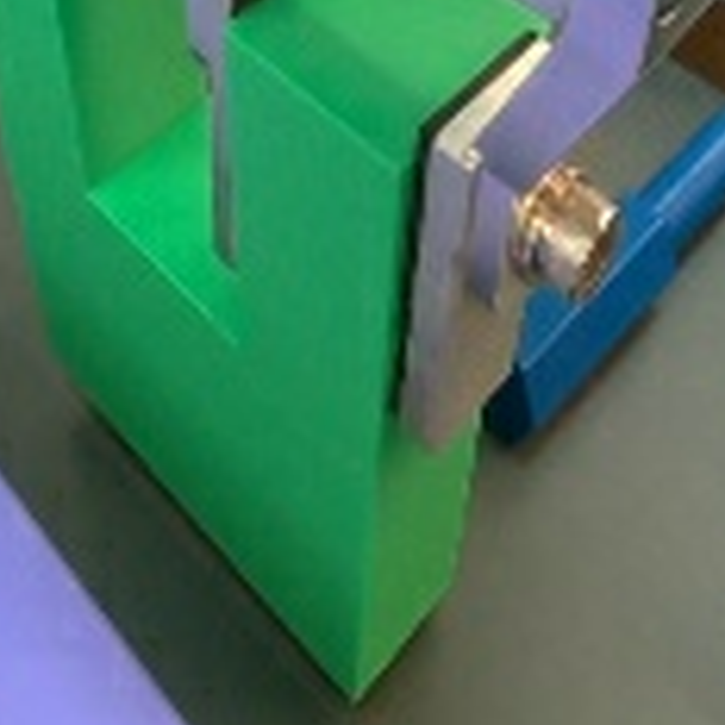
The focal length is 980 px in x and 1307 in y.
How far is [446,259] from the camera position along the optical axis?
0.123 m

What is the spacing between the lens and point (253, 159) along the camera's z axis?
5.43 inches

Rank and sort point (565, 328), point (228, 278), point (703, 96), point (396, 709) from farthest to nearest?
point (703, 96), point (565, 328), point (396, 709), point (228, 278)

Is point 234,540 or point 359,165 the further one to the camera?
point 234,540

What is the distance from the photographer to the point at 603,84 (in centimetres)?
10.5

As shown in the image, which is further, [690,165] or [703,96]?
[703,96]

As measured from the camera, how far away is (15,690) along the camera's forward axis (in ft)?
0.437

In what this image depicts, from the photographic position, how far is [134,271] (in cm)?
18.1

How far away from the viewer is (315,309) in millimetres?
143

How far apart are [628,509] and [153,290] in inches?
4.40

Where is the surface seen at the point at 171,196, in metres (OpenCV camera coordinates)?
(-0.035, -0.023, 0.182)

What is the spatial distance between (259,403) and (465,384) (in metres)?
0.043

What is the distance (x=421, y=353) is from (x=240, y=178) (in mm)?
33

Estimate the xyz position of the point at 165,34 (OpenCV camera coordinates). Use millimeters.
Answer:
(-36, -45, 183)

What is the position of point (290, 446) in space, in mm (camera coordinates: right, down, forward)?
(-12, 11, 166)

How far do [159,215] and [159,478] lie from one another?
0.053m

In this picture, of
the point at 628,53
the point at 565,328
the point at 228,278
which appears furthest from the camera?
the point at 565,328

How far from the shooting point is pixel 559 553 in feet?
0.704

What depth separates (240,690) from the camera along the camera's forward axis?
194 millimetres

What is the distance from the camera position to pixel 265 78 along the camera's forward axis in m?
0.129

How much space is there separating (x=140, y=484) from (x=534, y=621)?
91 millimetres

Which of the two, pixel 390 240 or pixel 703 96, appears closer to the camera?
pixel 390 240

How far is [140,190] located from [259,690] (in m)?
0.077
